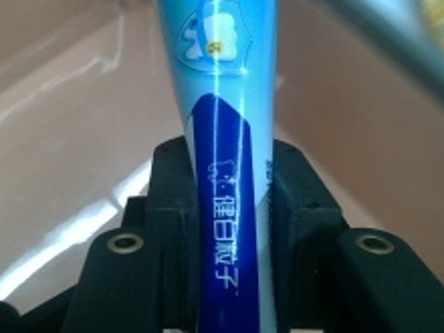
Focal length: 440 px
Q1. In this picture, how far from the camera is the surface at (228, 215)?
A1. 8.4 cm

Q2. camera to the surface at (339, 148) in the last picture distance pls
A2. 19.1 cm

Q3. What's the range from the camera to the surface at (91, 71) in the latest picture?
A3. 21.9 cm

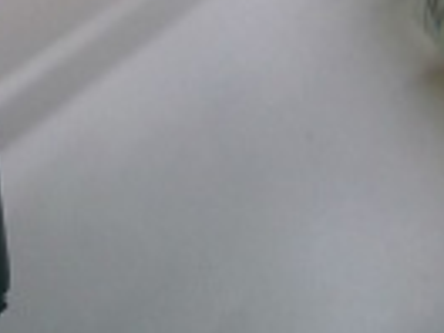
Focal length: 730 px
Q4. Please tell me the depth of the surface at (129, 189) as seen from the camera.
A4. 15.8 cm

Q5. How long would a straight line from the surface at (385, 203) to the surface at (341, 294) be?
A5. 2.3 cm

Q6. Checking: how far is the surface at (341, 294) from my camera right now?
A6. 14.7 cm

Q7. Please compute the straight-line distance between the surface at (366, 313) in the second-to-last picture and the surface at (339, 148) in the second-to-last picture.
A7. 13.6 cm

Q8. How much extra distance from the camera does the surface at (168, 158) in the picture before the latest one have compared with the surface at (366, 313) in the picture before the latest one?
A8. 3.6 cm

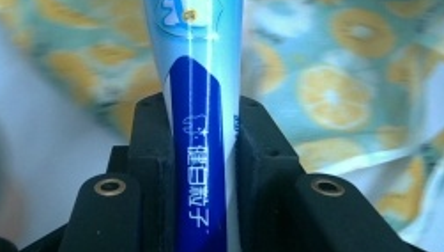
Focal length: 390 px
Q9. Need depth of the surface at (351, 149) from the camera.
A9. 25.2 cm

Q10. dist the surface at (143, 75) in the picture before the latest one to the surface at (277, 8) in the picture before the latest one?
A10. 4.0 cm

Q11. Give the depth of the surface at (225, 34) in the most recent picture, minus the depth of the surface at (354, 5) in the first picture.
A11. -5.2 cm

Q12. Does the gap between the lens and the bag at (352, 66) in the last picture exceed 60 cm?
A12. No

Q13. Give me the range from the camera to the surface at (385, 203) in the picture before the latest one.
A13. 15.7 cm

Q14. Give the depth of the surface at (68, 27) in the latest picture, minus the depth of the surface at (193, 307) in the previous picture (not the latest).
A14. 9.2 cm

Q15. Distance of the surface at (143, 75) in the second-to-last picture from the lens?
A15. 17.3 cm

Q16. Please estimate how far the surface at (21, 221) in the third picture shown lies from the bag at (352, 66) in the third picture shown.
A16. 23.3 cm

